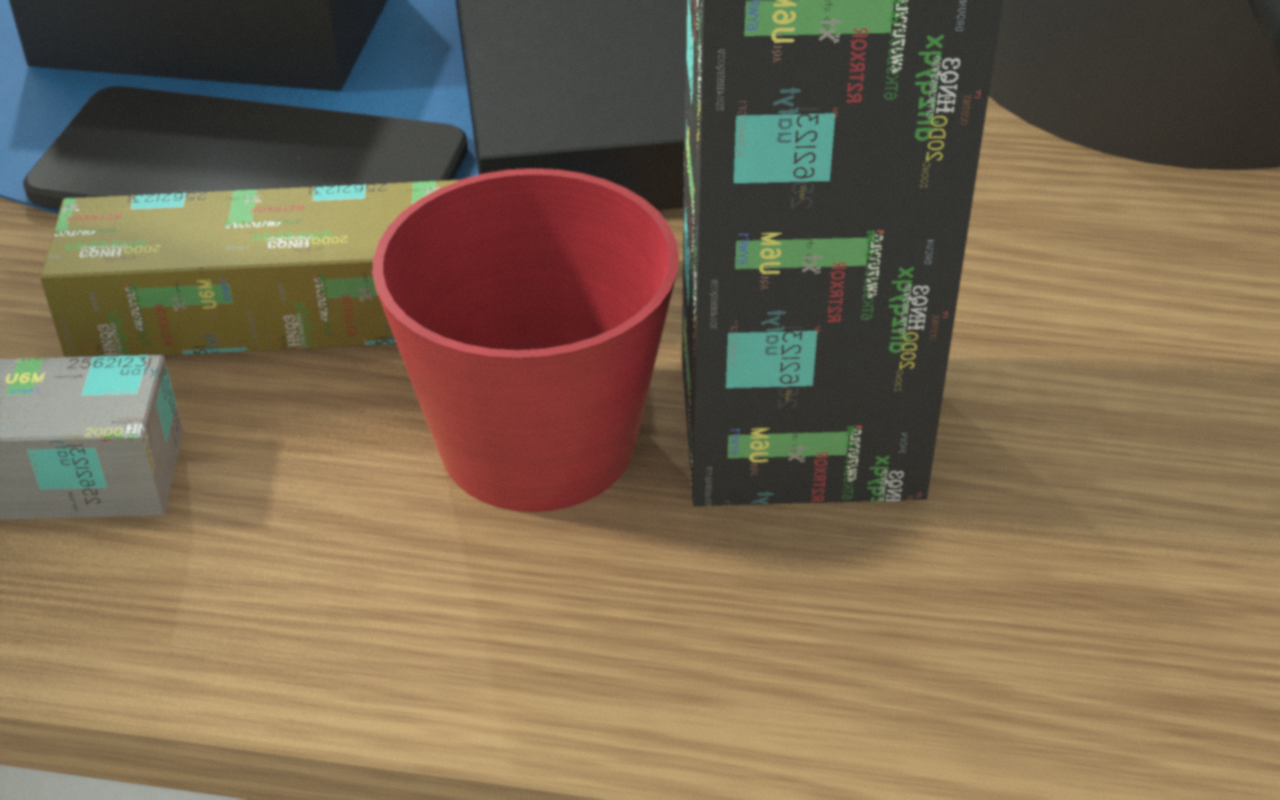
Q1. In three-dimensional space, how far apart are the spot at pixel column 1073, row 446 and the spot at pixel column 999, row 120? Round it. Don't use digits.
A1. nineteen centimetres

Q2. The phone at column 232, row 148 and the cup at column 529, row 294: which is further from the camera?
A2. the phone

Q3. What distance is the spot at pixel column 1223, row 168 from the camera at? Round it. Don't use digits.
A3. sixty-eight centimetres

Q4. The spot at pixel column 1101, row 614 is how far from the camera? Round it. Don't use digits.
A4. fifty-one centimetres

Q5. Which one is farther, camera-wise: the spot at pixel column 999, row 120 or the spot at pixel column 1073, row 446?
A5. the spot at pixel column 999, row 120

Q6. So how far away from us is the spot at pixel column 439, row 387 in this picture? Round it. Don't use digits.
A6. fifty centimetres

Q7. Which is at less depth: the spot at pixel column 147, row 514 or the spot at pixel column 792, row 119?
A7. the spot at pixel column 792, row 119

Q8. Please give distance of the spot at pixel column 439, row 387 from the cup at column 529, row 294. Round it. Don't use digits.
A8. seven centimetres

